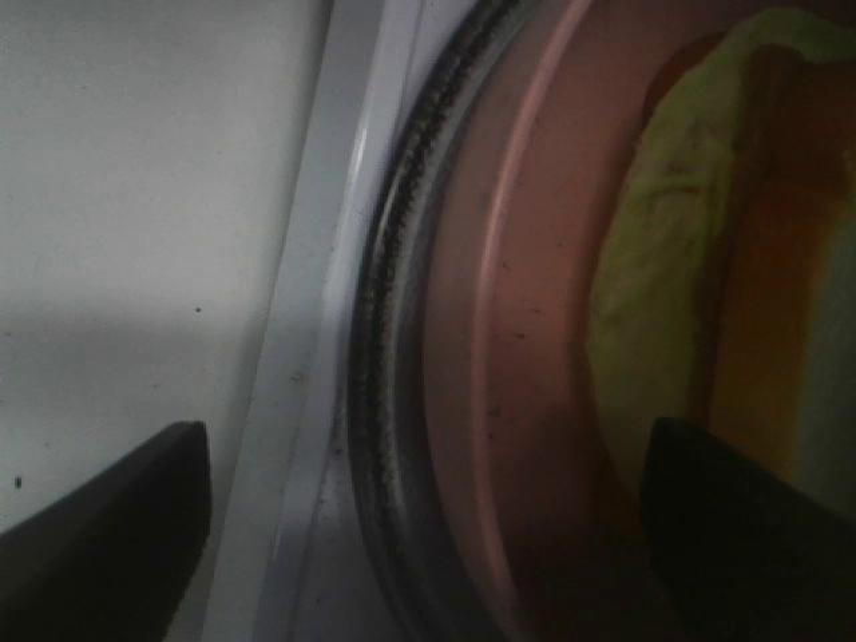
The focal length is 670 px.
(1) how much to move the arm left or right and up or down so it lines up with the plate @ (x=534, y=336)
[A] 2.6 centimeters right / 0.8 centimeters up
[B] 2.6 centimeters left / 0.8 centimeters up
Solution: [A]
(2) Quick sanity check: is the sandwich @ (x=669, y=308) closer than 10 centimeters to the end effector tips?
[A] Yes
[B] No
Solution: [A]
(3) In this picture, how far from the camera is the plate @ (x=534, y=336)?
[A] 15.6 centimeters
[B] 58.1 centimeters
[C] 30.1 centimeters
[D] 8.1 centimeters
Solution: [A]
